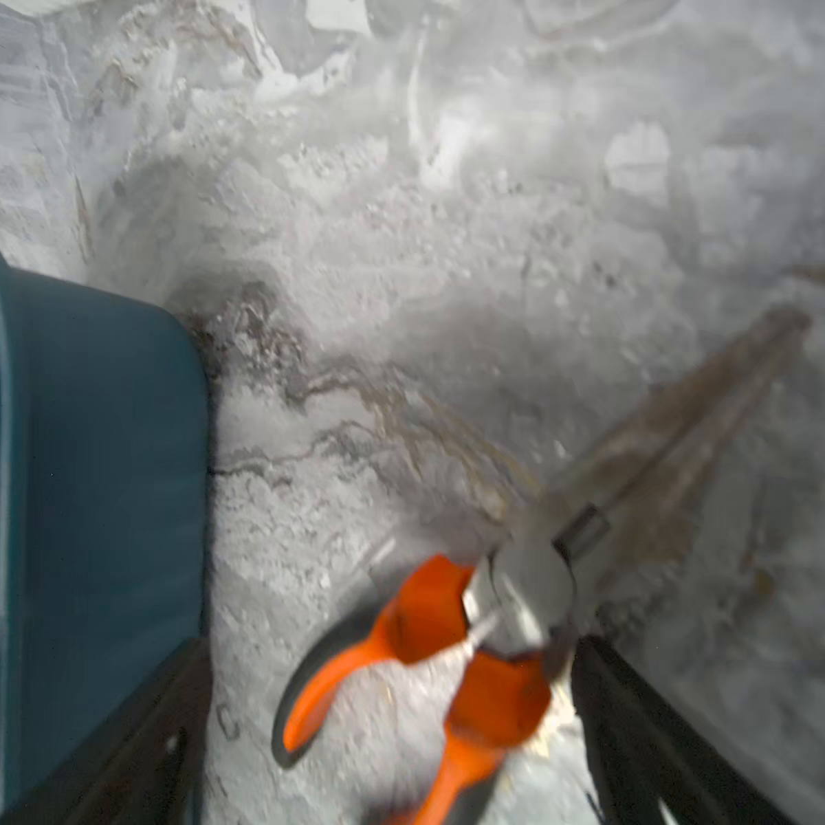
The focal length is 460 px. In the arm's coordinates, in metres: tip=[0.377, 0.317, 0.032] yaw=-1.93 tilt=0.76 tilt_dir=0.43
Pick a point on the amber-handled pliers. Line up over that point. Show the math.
Amber-handled pliers: at (608, 517)
Where the gripper would land: (422, 650)
Error right in the image: about 0.036 m
Error up in the image: about 0.029 m
Image right, in the arm's axes = (cos(yaw), sin(yaw)) = (cos(-1.93), sin(-1.93)) = (-0.352, -0.936)
Image up, in the arm's axes = (-sin(yaw), cos(yaw)) = (0.936, -0.352)
Move = error right * image right + error up * image up = 0.036 * (-0.352, -0.936) + 0.029 * (0.936, -0.352) = (0.014, -0.044) m
New position = tip + move = (0.377, 0.317) + (0.014, -0.044) = (0.391, 0.273) m
Length of the move = sqrt(0.014^2 + (-0.044)^2) = 0.046 m
Lined up already (within 0.02 m)? 0.046 >= 0.02, so no
